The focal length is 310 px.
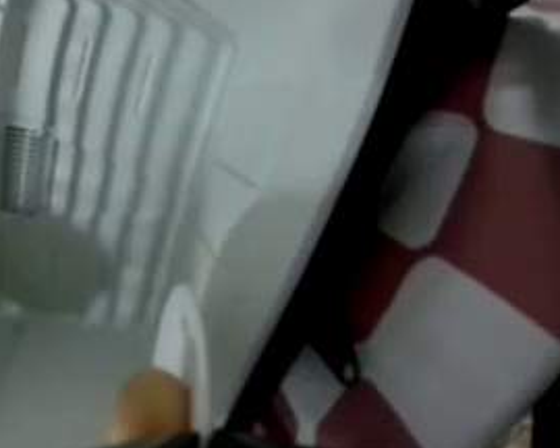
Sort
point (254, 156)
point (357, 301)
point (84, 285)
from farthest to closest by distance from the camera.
1. point (84, 285)
2. point (254, 156)
3. point (357, 301)

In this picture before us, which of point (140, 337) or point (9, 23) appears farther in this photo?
point (140, 337)

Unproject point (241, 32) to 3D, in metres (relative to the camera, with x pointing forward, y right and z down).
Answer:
(0.257, -0.026, -0.166)

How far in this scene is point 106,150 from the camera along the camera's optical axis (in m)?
0.267

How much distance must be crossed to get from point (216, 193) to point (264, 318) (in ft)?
0.396

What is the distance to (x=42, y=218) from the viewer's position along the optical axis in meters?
0.256

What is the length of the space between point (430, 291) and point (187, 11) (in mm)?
268

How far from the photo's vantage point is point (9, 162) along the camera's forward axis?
0.744 ft

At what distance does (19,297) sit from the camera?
26.3 centimetres

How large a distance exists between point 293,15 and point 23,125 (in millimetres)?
242

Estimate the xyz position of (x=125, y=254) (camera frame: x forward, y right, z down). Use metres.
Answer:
(0.305, -0.163, 0.029)

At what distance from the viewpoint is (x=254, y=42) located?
0.763ft

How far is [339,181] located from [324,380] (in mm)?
115

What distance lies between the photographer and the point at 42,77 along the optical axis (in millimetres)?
221

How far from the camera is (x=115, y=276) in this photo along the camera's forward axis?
0.307 m

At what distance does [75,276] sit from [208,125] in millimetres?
213

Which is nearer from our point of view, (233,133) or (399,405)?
(399,405)

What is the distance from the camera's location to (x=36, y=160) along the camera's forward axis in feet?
0.784

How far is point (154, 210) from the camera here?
0.305 meters

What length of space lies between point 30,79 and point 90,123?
69mm

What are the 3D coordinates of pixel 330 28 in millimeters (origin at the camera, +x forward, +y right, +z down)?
(149, 28, -95)

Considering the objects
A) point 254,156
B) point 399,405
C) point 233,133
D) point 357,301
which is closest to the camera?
point 399,405

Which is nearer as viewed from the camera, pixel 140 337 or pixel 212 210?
pixel 212 210
